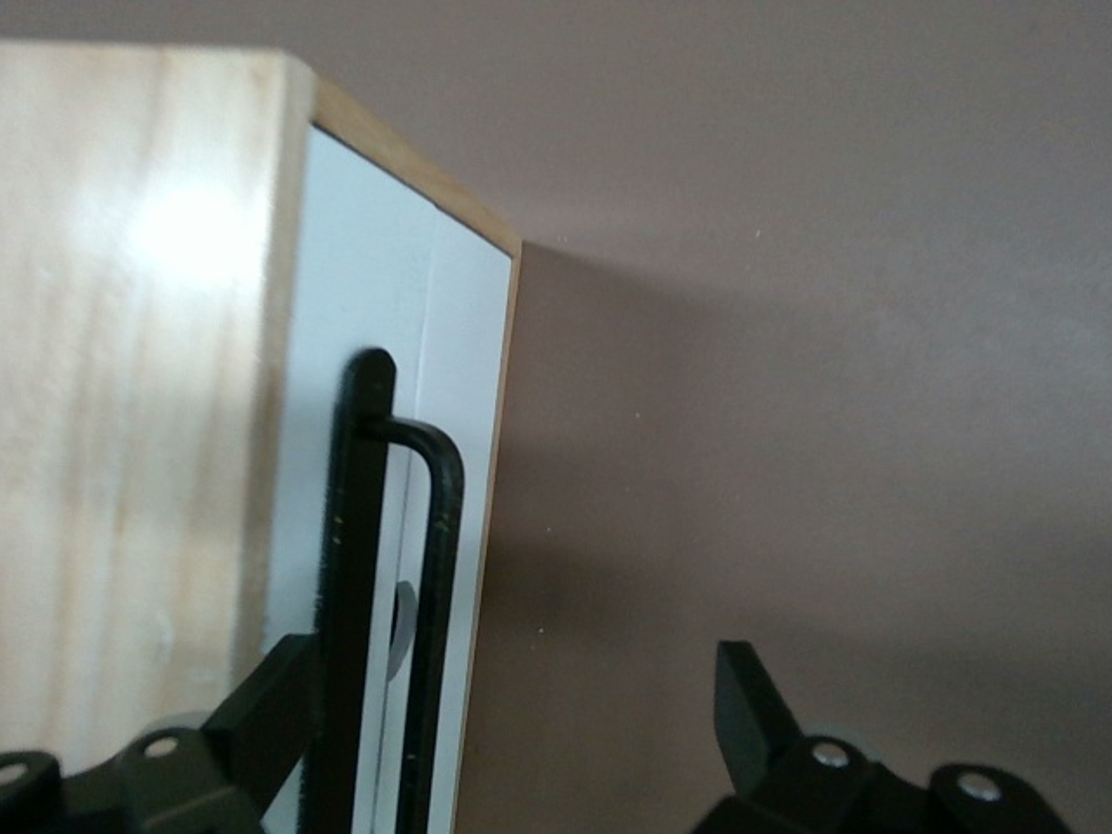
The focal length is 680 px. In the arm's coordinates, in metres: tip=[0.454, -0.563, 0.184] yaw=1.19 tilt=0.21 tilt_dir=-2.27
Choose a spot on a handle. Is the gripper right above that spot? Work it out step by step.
Handle: at (438, 523)
Spot straight below the gripper: (614, 533)
Error right in the picture ≈ -0.030 m
Error up in the picture ≈ 0.033 m
Picture right, in the arm's axes = (cos(yaw), sin(yaw)) = (cos(1.19), sin(1.19)) = (0.372, 0.928)
Picture up, in the arm's axes = (-sin(yaw), cos(yaw)) = (-0.928, 0.372)
Move = error right × picture right + error up × picture up = -0.030 × (0.372, 0.928) + 0.033 × (-0.928, 0.372) = (-0.042, -0.016) m
New position = tip + move = (0.454, -0.563) + (-0.042, -0.016) = (0.412, -0.579) m
Length of the move = √((-0.042)² + (-0.016)²) = 0.045 m
Lined up (within 0.02 m)? 0.045 ≥ 0.02, so no
